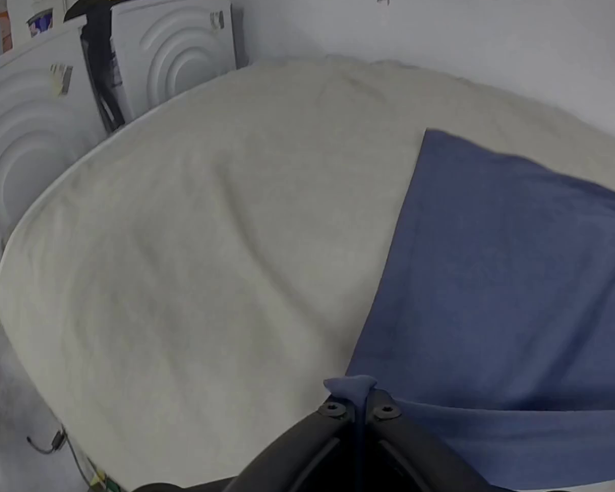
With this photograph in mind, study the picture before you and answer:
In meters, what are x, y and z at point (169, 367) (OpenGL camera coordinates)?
(-0.105, -0.085, -0.189)

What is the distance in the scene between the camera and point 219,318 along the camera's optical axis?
0.21 meters

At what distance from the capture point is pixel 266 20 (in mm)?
1025

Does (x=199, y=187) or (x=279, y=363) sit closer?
(x=279, y=363)

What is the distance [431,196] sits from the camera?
29.0 centimetres

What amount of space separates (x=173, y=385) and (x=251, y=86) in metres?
0.69

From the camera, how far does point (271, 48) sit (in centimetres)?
110.7

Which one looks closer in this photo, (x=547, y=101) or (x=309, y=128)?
(x=309, y=128)

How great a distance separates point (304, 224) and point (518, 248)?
20.7 cm

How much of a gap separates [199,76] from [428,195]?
1038 millimetres

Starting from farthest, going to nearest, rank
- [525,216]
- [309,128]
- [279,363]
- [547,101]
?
[547,101], [309,128], [525,216], [279,363]

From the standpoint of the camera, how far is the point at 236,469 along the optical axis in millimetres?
138

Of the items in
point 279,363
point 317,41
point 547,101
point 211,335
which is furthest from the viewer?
point 317,41

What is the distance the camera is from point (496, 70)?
76.2 cm

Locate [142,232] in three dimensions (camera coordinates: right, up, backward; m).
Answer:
(-0.187, 0.017, -0.297)

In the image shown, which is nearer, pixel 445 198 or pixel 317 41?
pixel 445 198

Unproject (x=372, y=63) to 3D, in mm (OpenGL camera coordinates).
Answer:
(192, 633, -858)

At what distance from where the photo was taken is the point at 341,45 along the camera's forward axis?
3.207 ft

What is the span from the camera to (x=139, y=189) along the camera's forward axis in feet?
1.19

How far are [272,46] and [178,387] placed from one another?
1.34 metres

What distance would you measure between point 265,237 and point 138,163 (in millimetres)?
313

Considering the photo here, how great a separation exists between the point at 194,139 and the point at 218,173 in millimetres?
151

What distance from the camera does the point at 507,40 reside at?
0.67m
